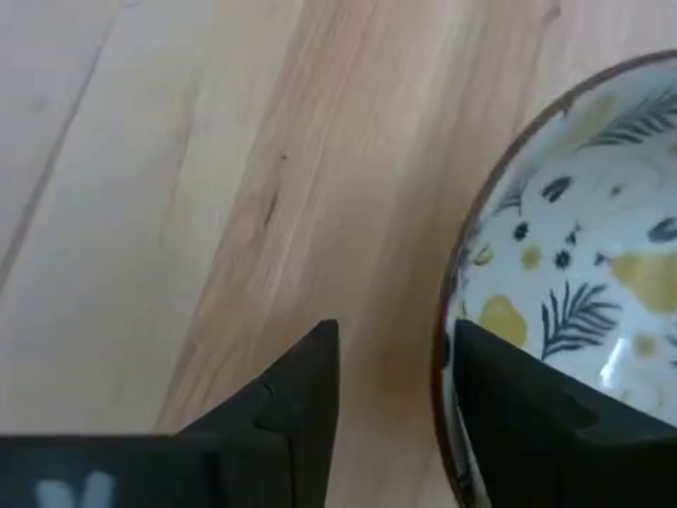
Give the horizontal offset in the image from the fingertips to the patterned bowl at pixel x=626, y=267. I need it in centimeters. 7 cm to the right
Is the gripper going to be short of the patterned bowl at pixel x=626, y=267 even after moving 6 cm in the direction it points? no
